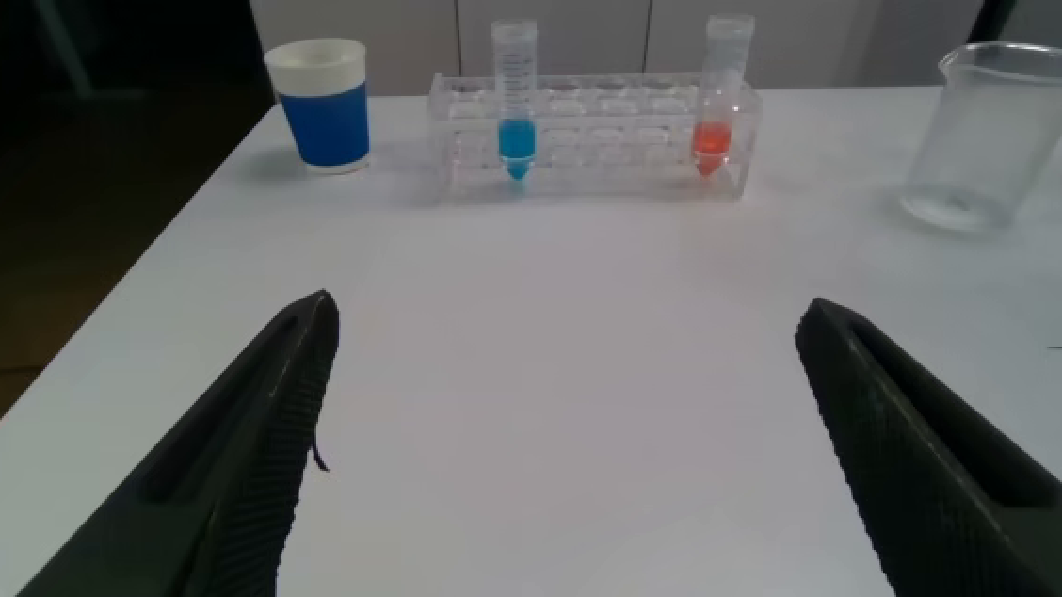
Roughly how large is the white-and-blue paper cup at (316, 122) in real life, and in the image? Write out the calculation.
Actual size ≈ 10.5 cm
Edges: (313, 40), (319, 170)
Size in the image = √((319 − 313)² + (170 − 40)²) = 130 px
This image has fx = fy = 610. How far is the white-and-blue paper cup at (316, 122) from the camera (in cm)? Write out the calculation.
Distance = focal length × actual size ÷ size in the image = 610 × 10.5 ÷ 130 = 49.3 cm
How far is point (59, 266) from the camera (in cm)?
184.7
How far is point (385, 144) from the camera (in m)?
0.56
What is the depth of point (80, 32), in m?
2.97
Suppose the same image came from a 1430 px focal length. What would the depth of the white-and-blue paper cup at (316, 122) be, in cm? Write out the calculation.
Distance = focal length × actual size ÷ size in the image = 1430 × 10.5 ÷ 130 = 115.5 cm
